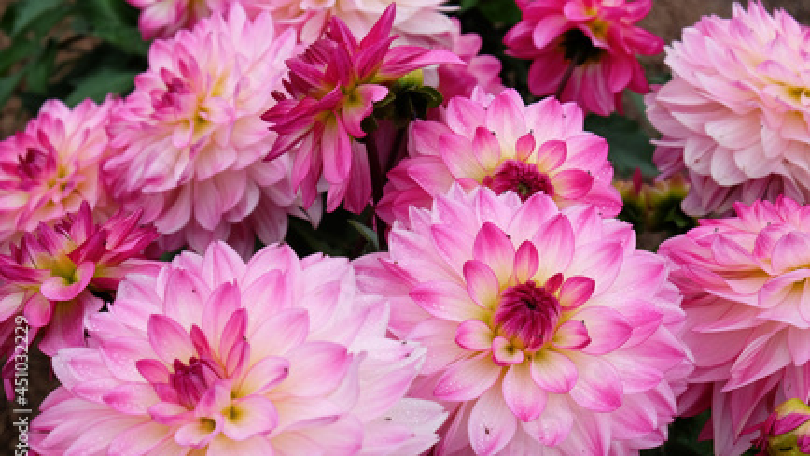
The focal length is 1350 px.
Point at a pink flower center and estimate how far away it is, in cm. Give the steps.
Position in the image: (527, 314)
Endpoints: (514, 286), (540, 348)
Size in pixels = √((540 − 514)² + (348 − 286)²) = 67 px
Physical size ≈ 2.5 cm
Depth = focal length × physical size / size in pixels = 1350 × 2.5 / 67 = 50.4 cm
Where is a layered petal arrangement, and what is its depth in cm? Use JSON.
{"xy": [777, 114], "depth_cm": 62.9}
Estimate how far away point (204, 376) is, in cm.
47.0
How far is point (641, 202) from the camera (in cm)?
73.9
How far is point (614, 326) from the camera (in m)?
0.494
